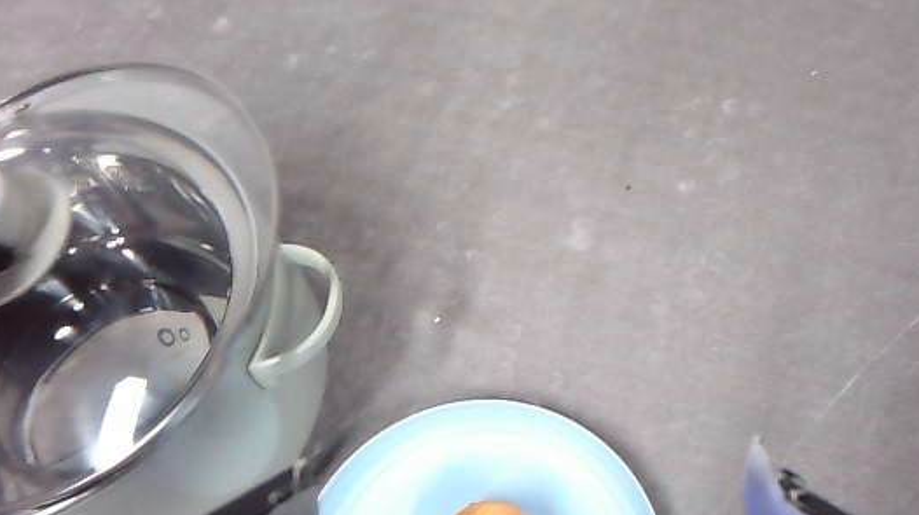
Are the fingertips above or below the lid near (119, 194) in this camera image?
In the camera image, the fingertips are below the lid near (119, 194).
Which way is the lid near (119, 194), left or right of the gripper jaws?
It's left for the lid near (119, 194).
